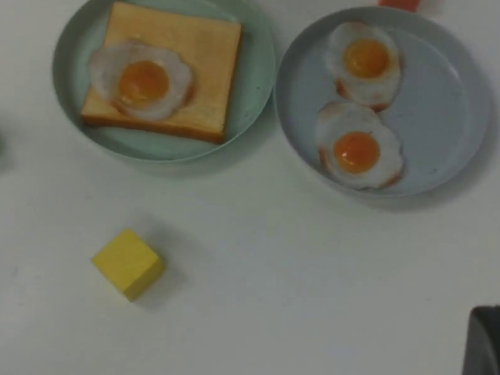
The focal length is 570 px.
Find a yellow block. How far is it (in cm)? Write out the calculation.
Pixel: (128, 262)
Edges: (109, 243), (150, 284)
Size in pixels = sqrt((150 - 109)^2 + (284 - 243)^2) = 58 px
Real size ≈ 4.3 cm
Depth = focal length * real size / size in pixels = 570 * 4.3 / 58 = 42.3 cm
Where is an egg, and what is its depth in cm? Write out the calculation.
Pixel: (142, 79)
Edges: (88, 65), (187, 93)
Size in pixels = sqrt((187 - 88)^2 + (93 - 65)^2) = 103 px
Real size ≈ 8.5 cm
Depth = focal length * real size / size in pixels = 570 * 8.5 / 103 = 47.0 cm
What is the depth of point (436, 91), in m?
0.521
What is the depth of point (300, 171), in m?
0.487
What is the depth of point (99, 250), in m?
0.412
